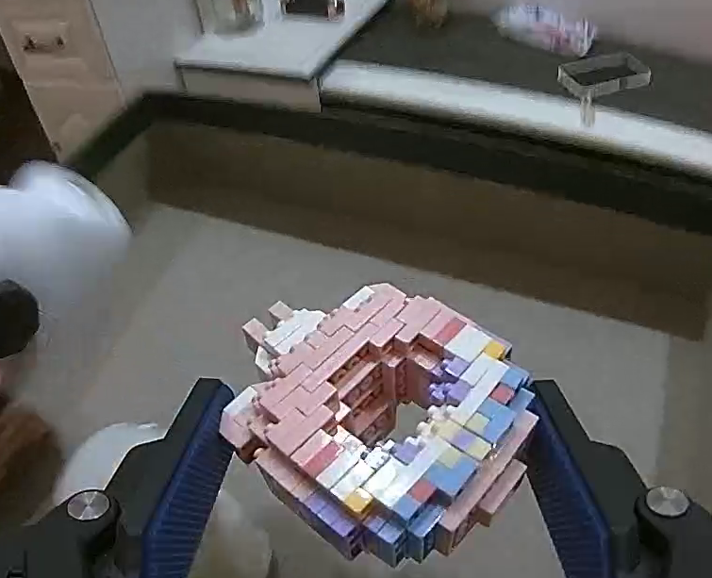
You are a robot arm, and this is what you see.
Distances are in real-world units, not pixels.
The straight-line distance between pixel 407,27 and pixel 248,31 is thirty-one centimetres.
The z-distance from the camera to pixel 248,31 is one hundred two centimetres.
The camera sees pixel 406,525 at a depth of nine centimetres.
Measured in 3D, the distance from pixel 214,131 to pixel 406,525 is twenty-two centimetres.
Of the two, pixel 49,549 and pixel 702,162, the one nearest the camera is pixel 49,549.
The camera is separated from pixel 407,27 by one hundred five centimetres.
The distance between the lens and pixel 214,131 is twenty-six centimetres.
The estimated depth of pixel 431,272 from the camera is twenty-four centimetres.
